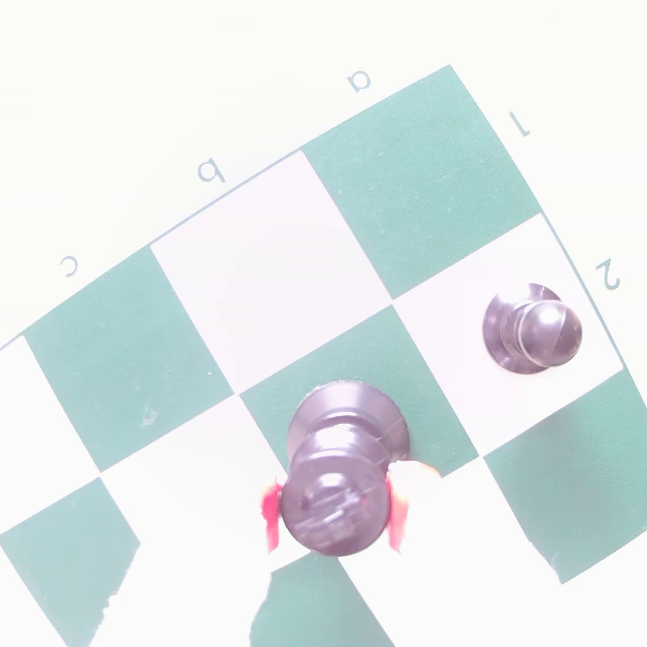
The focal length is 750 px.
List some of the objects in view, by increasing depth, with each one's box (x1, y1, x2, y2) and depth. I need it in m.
black chess pawn: [280, 381, 409, 557]; 0.120 m
black chess pawn: [482, 283, 582, 374]; 0.125 m
white chess piece: [90, 496, 271, 647]; 0.160 m

